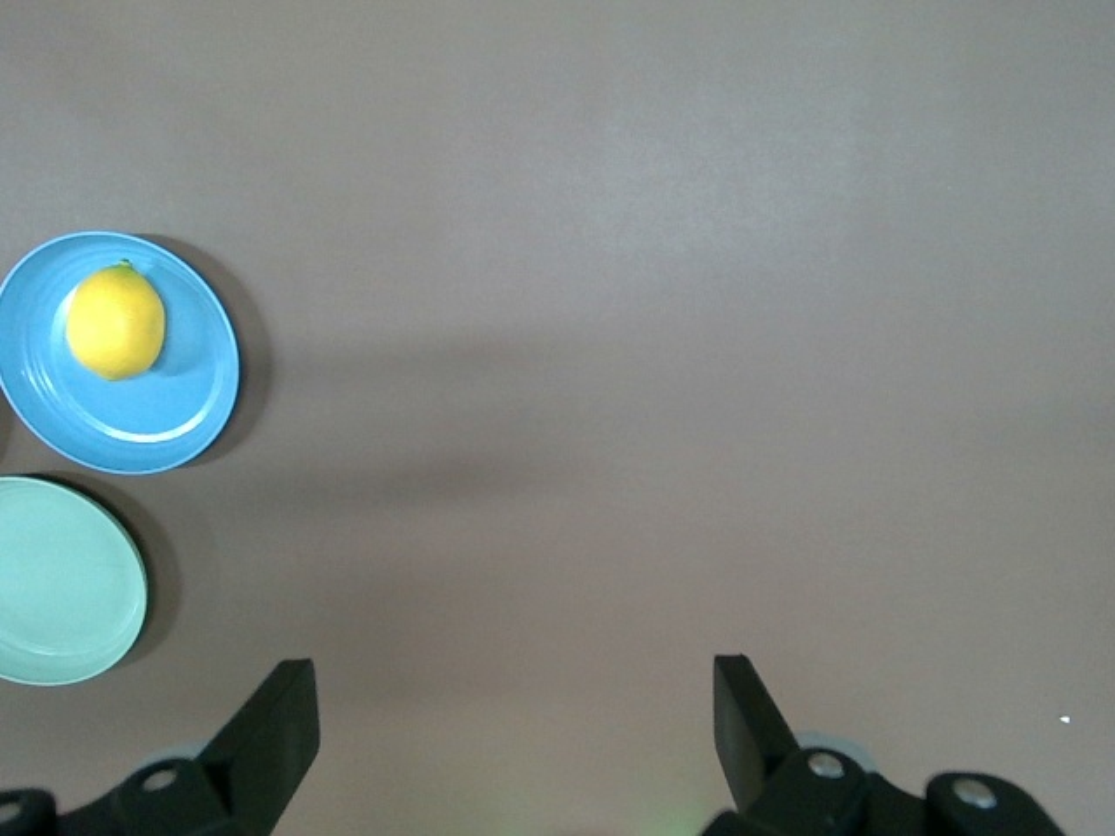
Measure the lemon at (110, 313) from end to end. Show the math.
Physical size ≈ 7.7 cm
Edge pixels: (91, 275), (139, 371)
Size in pixels = √((139 − 91)² + (371 − 275)²) = 107 px
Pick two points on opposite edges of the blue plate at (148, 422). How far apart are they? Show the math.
Physical size ≈ 19.7 cm
Edge pixels: (119, 234), (119, 472)
Size in pixels = 472 − 234 = 238 px
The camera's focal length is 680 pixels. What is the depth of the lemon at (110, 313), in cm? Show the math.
Distance from the camera = focal length × physical size ÷ size in pixels = 680 × 7.7 ÷ 107 = 48.9 cm
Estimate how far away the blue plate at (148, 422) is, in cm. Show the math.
Distance from the camera = focal length × physical size ÷ size in pixels = 680 × 19.7 ÷ 238 = 56.3 cm
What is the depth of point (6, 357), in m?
0.545
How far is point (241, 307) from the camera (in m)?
0.557
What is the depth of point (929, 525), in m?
0.596
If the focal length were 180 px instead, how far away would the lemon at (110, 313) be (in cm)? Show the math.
Distance from the camera = focal length × physical size ÷ size in pixels = 180 × 7.7 ÷ 107 = 13.0 cm
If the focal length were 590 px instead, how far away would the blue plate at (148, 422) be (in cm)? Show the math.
Distance from the camera = focal length × physical size ÷ size in pixels = 590 × 19.7 ÷ 238 = 48.8 cm
